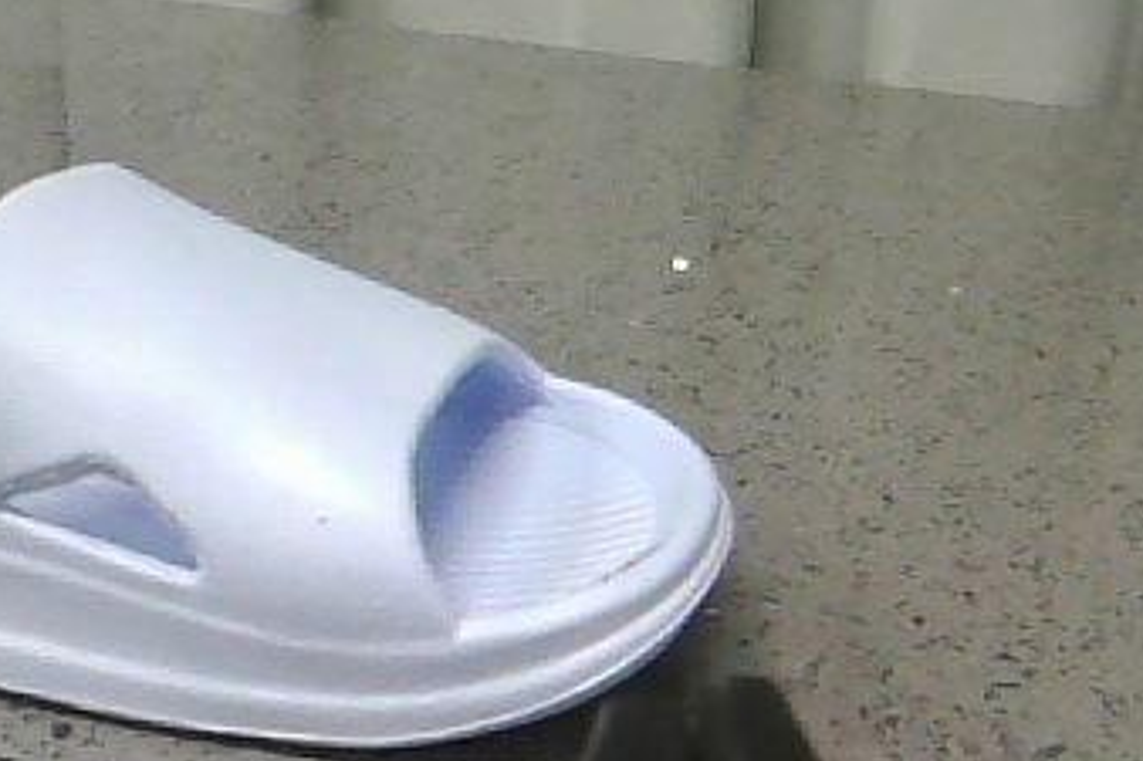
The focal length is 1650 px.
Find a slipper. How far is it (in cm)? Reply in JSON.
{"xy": [130, 461], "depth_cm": 24.1}
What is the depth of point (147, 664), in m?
0.246
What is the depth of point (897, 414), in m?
0.369
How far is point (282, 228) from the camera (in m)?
0.434
